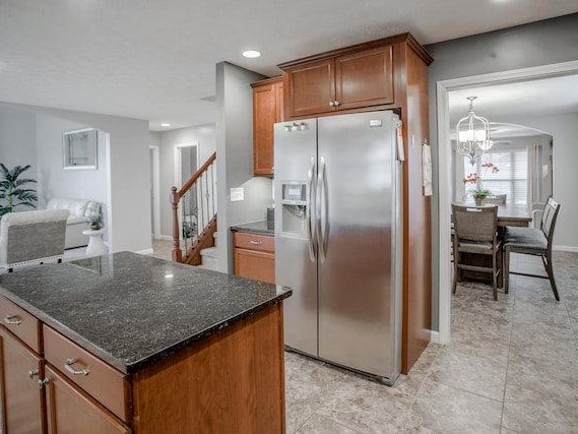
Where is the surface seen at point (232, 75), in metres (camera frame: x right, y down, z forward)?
(-0.51, -1.28, 3.36)

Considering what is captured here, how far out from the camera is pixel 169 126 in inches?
290

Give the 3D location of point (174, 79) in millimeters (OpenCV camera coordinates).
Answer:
(-1204, -1441, 3909)

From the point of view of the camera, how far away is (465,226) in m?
4.11

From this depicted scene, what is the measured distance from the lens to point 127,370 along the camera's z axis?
910 millimetres

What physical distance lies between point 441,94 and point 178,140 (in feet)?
20.0

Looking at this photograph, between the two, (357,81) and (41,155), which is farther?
(41,155)

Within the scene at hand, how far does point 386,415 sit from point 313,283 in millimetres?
945

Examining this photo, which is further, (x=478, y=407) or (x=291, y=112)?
(x=291, y=112)

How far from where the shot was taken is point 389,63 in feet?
7.97

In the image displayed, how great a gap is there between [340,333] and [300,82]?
6.22 ft

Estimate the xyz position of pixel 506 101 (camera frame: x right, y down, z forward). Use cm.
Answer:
(316, -168, 530)

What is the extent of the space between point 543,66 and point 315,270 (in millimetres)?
2066

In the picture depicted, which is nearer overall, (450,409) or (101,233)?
(450,409)

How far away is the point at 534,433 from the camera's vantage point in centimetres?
188

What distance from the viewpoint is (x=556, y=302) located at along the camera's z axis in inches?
150

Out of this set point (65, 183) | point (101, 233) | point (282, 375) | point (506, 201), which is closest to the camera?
point (282, 375)

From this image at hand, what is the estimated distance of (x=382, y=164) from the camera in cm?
230

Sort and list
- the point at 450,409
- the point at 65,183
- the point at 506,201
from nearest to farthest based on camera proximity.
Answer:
the point at 450,409, the point at 65,183, the point at 506,201

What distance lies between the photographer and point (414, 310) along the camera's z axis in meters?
2.62

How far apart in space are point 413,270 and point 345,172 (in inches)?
33.1

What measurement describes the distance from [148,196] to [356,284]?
520 cm

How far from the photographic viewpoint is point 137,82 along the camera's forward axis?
4008 mm
